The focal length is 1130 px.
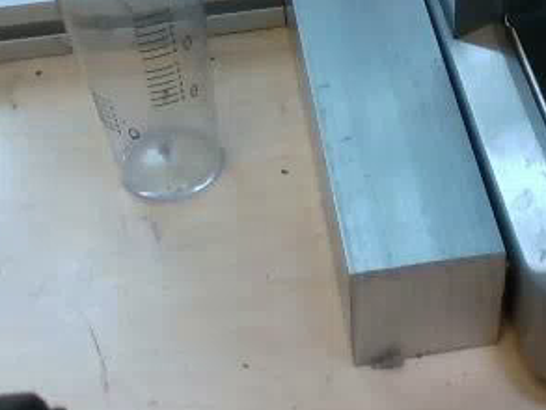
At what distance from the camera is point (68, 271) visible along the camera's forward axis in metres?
0.424

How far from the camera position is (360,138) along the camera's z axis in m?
0.383

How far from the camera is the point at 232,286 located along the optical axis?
1.353 feet

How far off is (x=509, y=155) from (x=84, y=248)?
0.534 feet

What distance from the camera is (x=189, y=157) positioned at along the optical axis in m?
0.430

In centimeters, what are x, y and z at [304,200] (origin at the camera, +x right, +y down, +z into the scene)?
(1.2, -0.2, 43.7)

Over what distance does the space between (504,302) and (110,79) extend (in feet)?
0.505

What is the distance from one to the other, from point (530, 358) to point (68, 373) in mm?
156

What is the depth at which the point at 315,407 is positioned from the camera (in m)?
0.375

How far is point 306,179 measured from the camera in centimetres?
44.3

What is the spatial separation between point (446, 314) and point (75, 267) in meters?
0.141

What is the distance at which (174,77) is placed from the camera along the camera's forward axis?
1.299 ft

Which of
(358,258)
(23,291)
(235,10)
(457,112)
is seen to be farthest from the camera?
(235,10)

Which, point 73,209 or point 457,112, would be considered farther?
point 73,209

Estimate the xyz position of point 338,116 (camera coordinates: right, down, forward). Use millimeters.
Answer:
(22, -31, 392)

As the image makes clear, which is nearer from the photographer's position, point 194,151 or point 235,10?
point 194,151

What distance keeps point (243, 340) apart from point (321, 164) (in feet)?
0.220

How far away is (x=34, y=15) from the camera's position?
486 millimetres

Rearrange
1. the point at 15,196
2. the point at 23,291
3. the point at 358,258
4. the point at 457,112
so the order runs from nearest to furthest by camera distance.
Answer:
the point at 358,258 → the point at 457,112 → the point at 23,291 → the point at 15,196

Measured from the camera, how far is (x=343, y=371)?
38.3cm

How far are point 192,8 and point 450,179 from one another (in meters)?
0.104

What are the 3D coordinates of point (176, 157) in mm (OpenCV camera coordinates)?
(-36, -18, 427)

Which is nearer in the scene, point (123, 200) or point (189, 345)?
point (189, 345)
